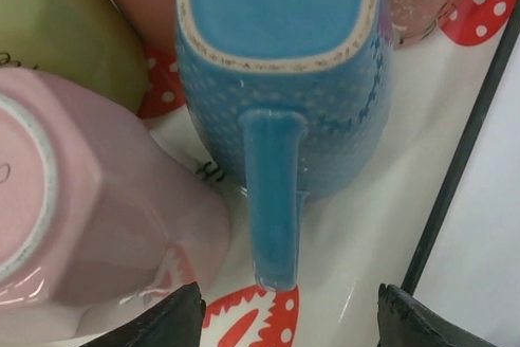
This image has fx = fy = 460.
Input: The salmon mug located at (25, 208) would end up on which side, right or left, if the picture were turned through 360°?
Output: left
Input: If the gripper closed right now aiming at the salmon mug located at (25, 208), on which side of the salmon mug located at (25, 208), from the camera's view, would the gripper close, right or left?
Output: right
